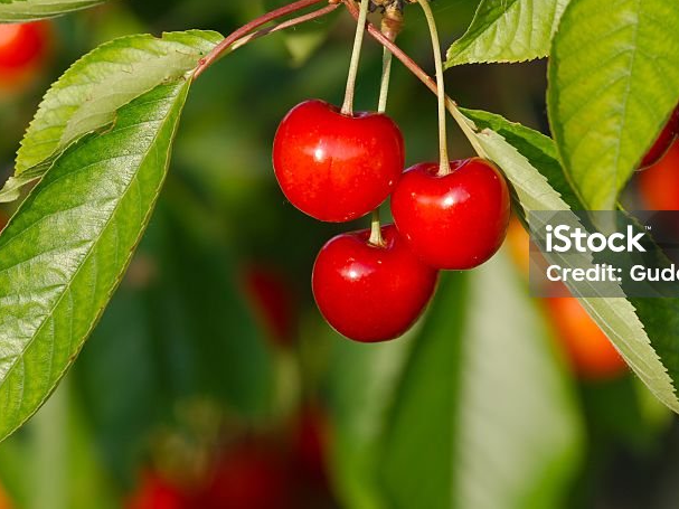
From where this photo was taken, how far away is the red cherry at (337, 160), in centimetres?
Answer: About 29 centimetres.
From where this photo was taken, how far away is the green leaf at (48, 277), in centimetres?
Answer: About 29 centimetres.
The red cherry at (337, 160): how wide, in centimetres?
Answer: About 2 centimetres.
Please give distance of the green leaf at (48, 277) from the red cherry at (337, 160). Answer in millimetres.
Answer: About 53 millimetres.
